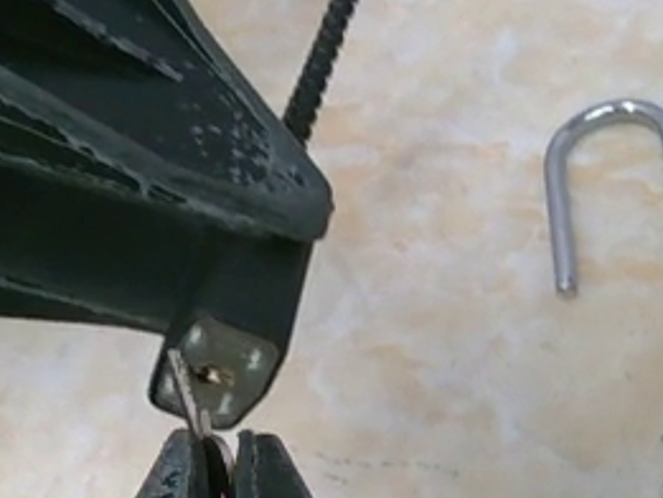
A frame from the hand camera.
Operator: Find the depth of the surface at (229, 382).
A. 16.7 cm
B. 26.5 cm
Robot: A
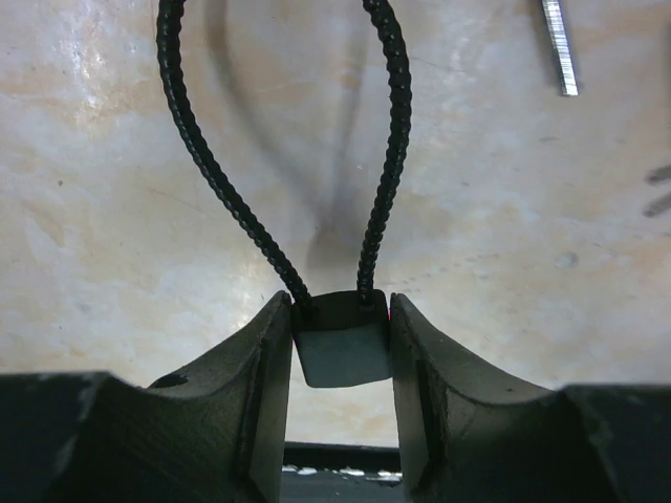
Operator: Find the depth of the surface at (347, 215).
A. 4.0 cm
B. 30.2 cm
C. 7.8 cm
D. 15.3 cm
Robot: D
